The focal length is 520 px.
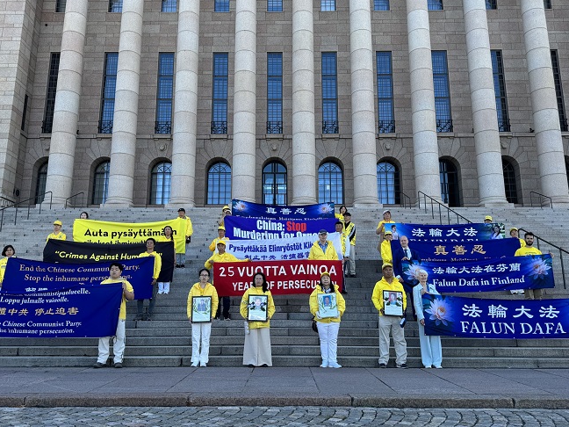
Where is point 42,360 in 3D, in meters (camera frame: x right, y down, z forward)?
(-5.21, 3.17, 11.09)

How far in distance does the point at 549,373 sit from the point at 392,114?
1000 inches

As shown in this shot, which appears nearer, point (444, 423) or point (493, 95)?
point (444, 423)

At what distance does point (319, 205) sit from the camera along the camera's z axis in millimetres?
21027

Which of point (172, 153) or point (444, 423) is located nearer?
point (444, 423)

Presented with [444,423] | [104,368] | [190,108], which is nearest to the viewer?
[444,423]

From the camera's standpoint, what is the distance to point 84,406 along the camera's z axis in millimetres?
7030

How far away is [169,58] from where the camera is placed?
3418 centimetres

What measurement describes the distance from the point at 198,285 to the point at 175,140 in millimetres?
18893

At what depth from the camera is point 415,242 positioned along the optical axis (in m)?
16.3

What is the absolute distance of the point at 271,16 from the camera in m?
34.6

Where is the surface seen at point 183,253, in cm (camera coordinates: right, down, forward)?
(-331, 131, 1699)

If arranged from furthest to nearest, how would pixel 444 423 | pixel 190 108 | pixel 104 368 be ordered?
pixel 190 108, pixel 104 368, pixel 444 423

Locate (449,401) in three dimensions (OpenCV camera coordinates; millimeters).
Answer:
(2233, 2556, 7103)

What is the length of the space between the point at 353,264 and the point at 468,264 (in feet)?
11.2

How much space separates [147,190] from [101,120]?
5.63 metres

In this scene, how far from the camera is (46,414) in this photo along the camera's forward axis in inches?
259

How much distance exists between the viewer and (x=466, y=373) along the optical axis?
32.7 ft

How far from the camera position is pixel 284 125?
33.2 metres

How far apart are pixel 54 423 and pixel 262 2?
109ft

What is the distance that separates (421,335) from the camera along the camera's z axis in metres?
11.3

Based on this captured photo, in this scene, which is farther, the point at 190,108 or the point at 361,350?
the point at 190,108

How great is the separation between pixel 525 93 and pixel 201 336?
30187 mm
